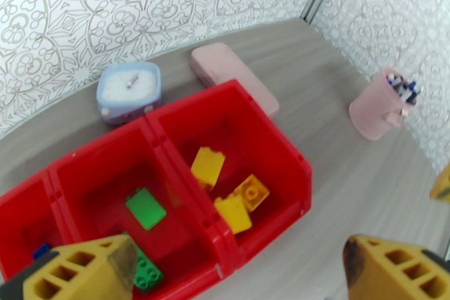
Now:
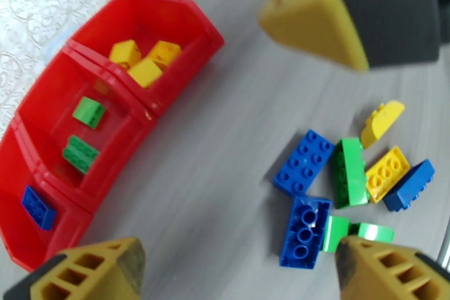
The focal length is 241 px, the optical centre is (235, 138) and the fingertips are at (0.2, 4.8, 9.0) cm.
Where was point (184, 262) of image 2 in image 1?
out of view
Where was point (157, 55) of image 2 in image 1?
[246, 193]
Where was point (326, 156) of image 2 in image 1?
out of view
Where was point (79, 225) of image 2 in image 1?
out of view
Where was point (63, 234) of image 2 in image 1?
out of view
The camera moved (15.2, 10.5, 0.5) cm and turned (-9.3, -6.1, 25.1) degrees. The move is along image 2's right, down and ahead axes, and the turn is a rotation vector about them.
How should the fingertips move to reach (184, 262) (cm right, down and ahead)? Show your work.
In image 1: out of view, so can't triangulate
Estimated depth ≈ 20.4 cm
Right of the camera ≈ -4.9 cm
Down from the camera ≈ 11.9 cm
Offset = (right, down, depth) - fingertips = (-4.9, 11.9, 20.4) - (0.2, 4.8, 9.0) = (-5.1, 7.1, 11.4) cm
Between the fingers? no
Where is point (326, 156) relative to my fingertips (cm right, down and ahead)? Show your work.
In image 1: out of view, so can't triangulate
Estimated depth ≈ 21.6 cm
Right of the camera ≈ 8.8 cm
Down from the camera ≈ 1.7 cm
Offset = (right, down, depth) - fingertips = (8.8, 1.7, 21.6) - (0.2, 4.8, 9.0) = (8.6, -3.1, 12.6) cm
Between the fingers? no
